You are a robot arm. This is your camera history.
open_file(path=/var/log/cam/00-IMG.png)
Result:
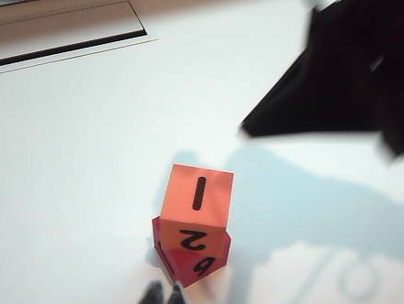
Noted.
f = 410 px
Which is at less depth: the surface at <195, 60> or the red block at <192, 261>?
the red block at <192, 261>
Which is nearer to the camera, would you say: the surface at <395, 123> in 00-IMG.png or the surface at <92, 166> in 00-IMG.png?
the surface at <395, 123> in 00-IMG.png
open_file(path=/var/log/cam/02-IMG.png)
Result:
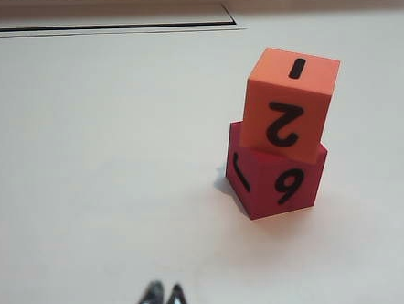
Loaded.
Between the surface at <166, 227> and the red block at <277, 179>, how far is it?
about 3.2 in
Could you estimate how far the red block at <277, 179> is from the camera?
about 10.9 in
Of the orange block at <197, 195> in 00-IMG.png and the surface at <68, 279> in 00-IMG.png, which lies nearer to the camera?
the orange block at <197, 195> in 00-IMG.png
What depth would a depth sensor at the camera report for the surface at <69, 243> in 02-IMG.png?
about 10.7 in
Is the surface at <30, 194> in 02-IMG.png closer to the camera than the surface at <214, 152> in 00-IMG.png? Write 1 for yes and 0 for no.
1
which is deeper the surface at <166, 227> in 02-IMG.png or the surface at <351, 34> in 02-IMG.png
the surface at <351, 34> in 02-IMG.png
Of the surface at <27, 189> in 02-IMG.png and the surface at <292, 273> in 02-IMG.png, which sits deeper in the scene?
the surface at <27, 189> in 02-IMG.png
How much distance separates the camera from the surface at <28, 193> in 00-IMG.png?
about 17.1 in
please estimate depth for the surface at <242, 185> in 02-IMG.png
about 11.7 in
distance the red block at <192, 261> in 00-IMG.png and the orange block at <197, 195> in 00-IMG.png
about 2.4 in
